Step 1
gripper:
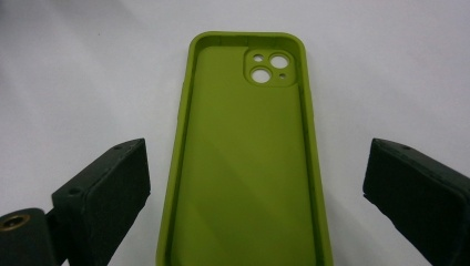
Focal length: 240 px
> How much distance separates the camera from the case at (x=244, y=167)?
Around 131 mm.
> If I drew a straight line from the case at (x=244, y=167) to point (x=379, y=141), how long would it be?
Around 66 mm.
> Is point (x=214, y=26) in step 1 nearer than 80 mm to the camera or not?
Nope.
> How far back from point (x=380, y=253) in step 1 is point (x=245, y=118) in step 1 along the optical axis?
Around 32 mm.
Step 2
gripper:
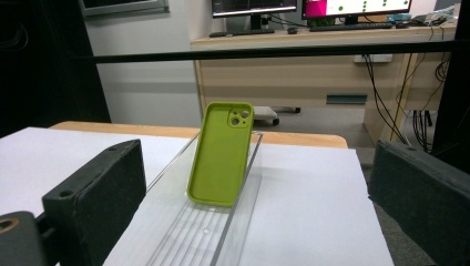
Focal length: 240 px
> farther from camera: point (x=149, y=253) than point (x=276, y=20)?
Nope.
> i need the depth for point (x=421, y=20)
Around 1319 mm.
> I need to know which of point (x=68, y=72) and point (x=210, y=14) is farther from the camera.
Point (x=210, y=14).
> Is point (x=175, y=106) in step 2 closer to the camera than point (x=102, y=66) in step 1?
Nope.
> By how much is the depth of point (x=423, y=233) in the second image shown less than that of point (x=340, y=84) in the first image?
88 mm.
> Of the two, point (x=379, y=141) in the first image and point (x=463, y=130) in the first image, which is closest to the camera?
Point (x=379, y=141) in the first image.
